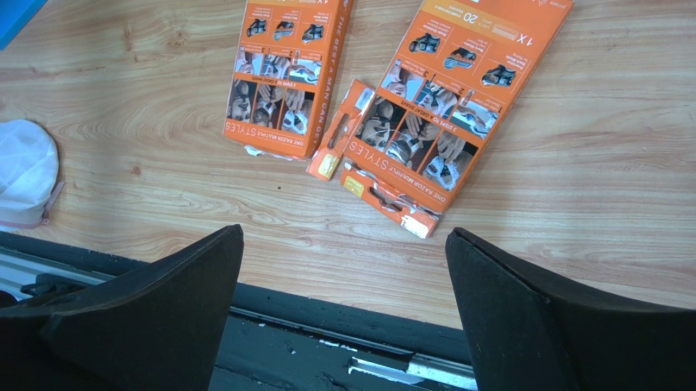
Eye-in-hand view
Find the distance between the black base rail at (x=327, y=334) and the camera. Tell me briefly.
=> Roughly 0.356 m from the viewpoint.
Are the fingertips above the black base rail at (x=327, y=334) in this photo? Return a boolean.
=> True.
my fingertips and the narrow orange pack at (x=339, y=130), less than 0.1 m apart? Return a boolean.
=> False
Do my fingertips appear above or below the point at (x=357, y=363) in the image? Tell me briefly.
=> In the image, the fingertips are above the point at (x=357, y=363).
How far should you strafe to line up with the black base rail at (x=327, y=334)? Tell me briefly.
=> That's 0.016 m left.
